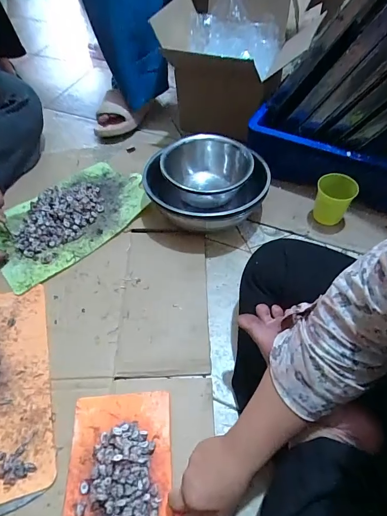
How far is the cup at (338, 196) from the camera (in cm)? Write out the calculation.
Edges: (334, 173), (334, 225)
Actual size ~ 11.0 cm
Size in the image = 225 - 173 = 52 px
Focal length ~ 340 px
Distance = focal length * actual size / size in the image = 340 * 11.0 / 52 = 71.9 cm
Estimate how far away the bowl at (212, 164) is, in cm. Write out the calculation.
Edges: (159, 164), (253, 164)
Actual size ~ 21.2 cm
Size in the image = 253 - 159 = 94 px
Distance = focal length * actual size / size in the image = 340 * 21.2 / 94 = 76.7 cm
